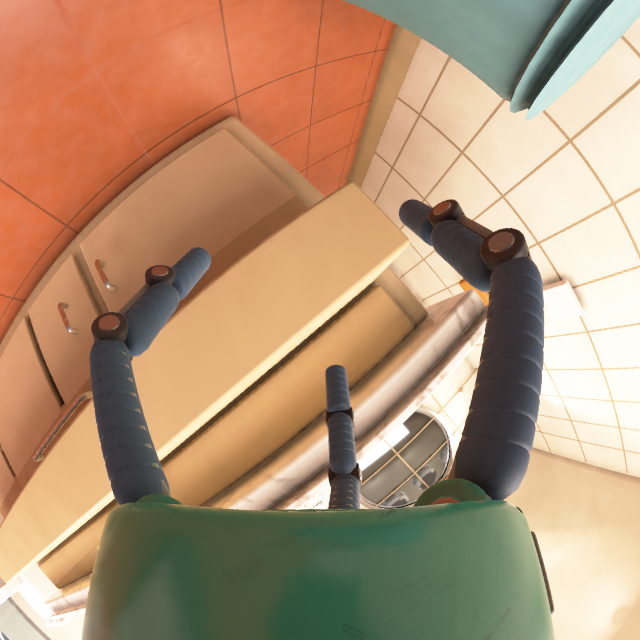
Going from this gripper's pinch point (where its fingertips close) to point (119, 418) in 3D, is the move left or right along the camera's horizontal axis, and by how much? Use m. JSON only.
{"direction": "left", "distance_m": 0.050}

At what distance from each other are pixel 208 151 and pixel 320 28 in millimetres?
517

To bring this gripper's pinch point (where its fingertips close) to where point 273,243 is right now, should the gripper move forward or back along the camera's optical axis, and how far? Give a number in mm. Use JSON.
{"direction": "forward", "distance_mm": 195}

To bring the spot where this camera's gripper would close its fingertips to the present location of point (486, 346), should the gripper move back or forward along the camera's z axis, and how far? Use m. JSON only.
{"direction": "back", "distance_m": 0.112}

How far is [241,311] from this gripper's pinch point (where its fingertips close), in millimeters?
204

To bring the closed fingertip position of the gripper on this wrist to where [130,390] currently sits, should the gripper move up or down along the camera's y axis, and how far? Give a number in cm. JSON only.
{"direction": "down", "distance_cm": 4.0}

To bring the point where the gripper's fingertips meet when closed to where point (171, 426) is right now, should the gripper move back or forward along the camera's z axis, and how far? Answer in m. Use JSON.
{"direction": "forward", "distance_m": 0.150}

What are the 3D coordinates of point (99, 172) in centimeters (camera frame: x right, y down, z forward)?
(-56.0, -37.4, 47.2)

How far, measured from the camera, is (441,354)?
0.487 metres

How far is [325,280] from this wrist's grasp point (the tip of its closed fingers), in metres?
0.197

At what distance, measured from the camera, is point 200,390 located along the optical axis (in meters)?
0.327

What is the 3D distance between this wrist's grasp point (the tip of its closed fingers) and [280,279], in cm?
19.8

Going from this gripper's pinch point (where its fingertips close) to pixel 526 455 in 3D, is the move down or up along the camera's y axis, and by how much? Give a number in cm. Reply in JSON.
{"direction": "down", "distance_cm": 4.4}

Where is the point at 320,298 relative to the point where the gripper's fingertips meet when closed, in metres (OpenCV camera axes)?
(0.004, -0.008, 0.191)

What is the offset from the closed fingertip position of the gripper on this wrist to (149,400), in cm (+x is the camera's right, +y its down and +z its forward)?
(-23.0, 12.9, 15.2)

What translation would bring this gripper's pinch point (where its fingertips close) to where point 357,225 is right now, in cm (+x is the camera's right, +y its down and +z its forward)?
(5.7, -11.5, 21.0)

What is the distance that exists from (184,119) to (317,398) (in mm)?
782

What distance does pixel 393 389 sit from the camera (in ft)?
1.540

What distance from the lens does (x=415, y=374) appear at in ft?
1.564

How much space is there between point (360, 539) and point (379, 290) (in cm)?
57.6
